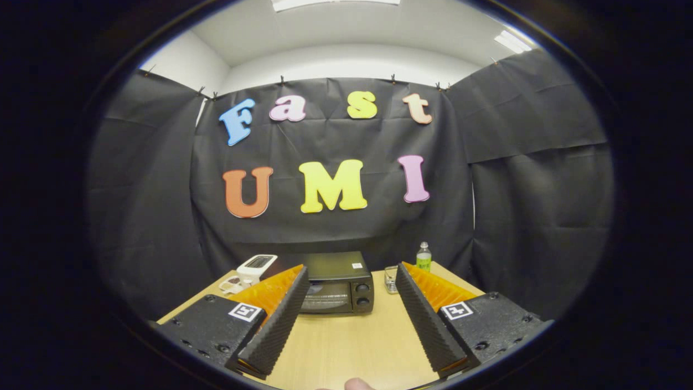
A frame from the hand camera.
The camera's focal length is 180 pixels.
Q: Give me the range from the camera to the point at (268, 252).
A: About 34.0 inches
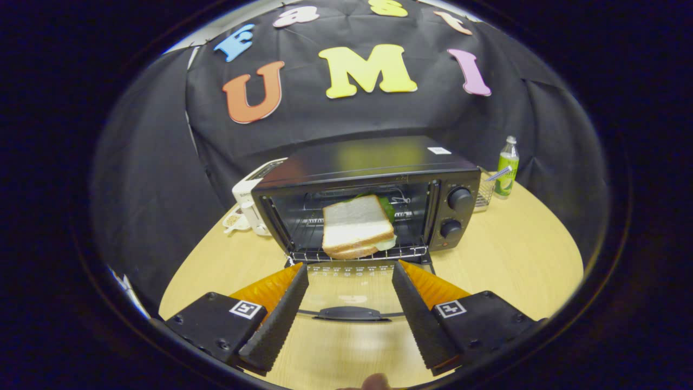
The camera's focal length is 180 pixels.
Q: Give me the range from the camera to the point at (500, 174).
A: About 11.7 inches
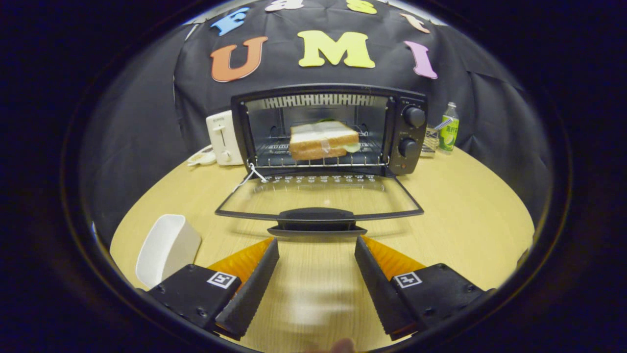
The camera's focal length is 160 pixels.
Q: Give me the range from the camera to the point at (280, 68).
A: About 20.3 inches
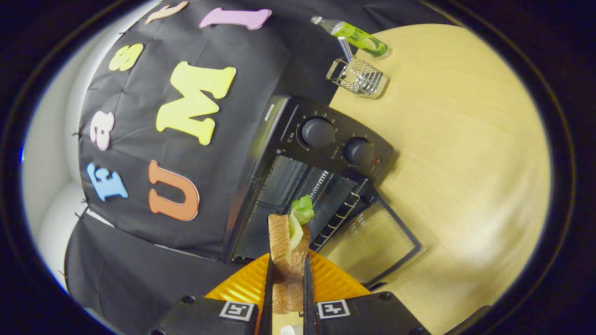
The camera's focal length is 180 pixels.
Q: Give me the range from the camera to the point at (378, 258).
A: About 8.6 inches
